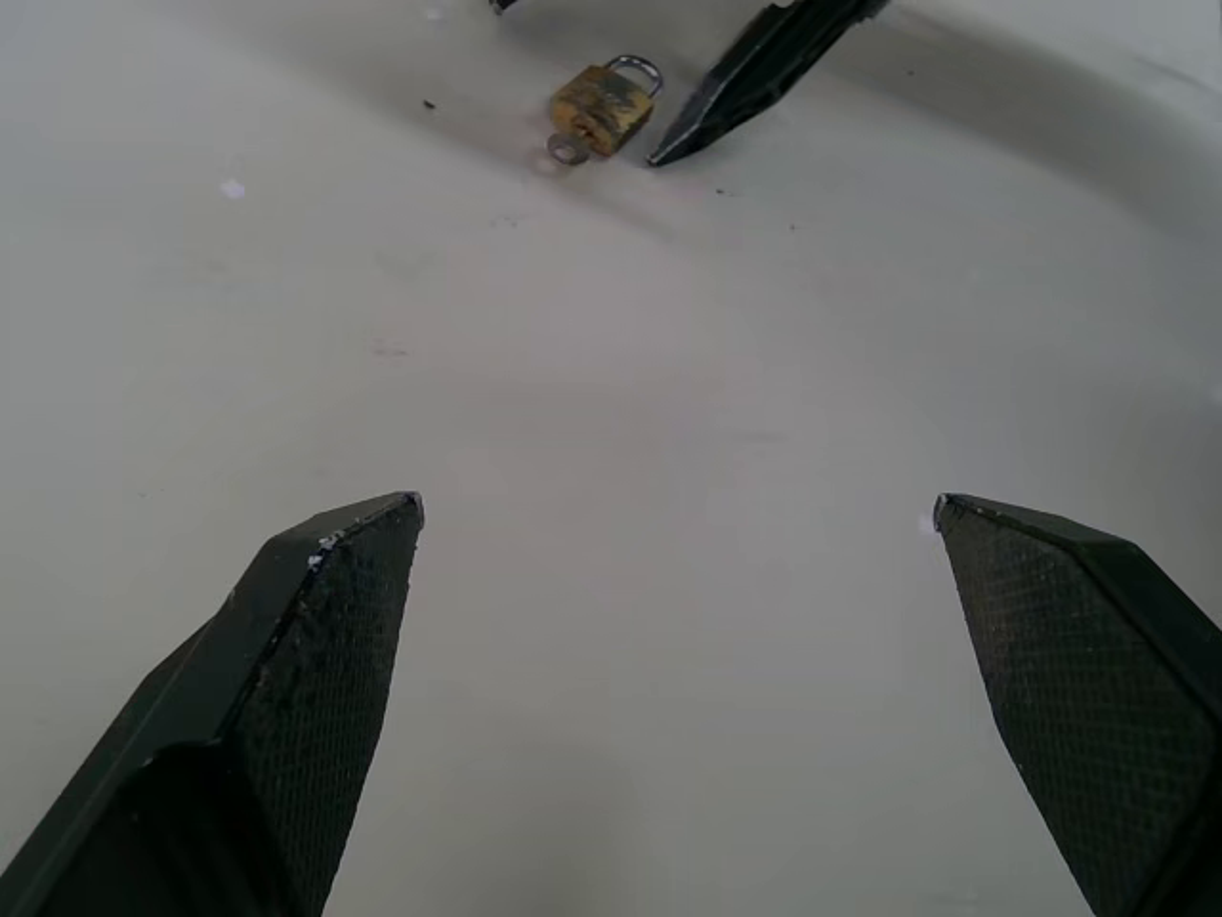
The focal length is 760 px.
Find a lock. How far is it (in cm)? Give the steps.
Position in the image: (602, 109)
Edge pixels: (576, 77), (627, 141)
Size in the image = √((627 - 576)² + (141 - 77)²) = 82 px
Real size ≈ 2.3 cm
Depth = focal length · real size / size in the image = 760 · 2.3 / 82 = 21.3 cm
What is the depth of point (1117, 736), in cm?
6.6
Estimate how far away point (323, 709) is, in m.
0.069
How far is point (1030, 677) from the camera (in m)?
0.080
